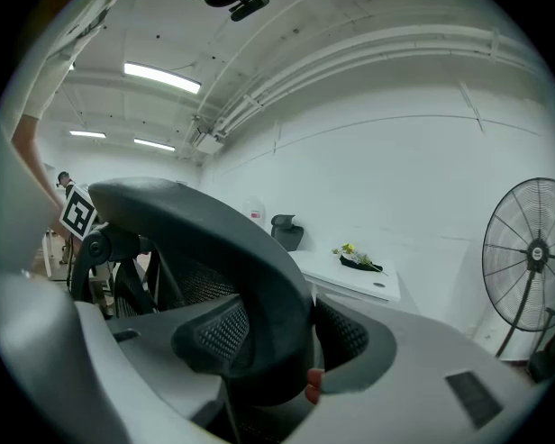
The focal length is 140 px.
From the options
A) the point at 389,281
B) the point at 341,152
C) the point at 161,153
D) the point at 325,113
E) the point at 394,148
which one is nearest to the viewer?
the point at 389,281

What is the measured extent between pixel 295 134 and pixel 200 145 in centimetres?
304.1

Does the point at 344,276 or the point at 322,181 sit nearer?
the point at 344,276

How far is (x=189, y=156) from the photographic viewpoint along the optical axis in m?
4.650

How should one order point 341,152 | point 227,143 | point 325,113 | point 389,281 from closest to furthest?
point 389,281 < point 341,152 < point 325,113 < point 227,143

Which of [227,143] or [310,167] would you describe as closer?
[310,167]

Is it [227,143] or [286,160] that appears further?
[227,143]

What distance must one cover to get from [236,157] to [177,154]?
3.349m

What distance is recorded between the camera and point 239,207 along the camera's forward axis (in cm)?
270.4

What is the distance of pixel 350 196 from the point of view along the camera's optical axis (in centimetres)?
127.8

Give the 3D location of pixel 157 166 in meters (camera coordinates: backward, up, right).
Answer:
(-4.119, 2.201, -4.693)

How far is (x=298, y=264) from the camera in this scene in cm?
100.8

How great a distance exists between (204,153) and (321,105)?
477.6 centimetres

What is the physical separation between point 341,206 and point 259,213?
1.231m

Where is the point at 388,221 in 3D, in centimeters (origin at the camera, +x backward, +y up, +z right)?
(-101.4, 1.2, 98.6)

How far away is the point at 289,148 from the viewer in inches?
76.45

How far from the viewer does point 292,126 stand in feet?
6.456

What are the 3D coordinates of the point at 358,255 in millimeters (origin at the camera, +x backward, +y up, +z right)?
(-1011, -273, 664)

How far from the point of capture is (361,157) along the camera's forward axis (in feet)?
4.005

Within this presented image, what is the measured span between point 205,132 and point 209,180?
167.8cm

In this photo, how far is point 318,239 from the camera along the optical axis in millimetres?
1476

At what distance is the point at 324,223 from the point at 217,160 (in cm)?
405.6

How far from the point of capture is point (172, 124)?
10.073ft
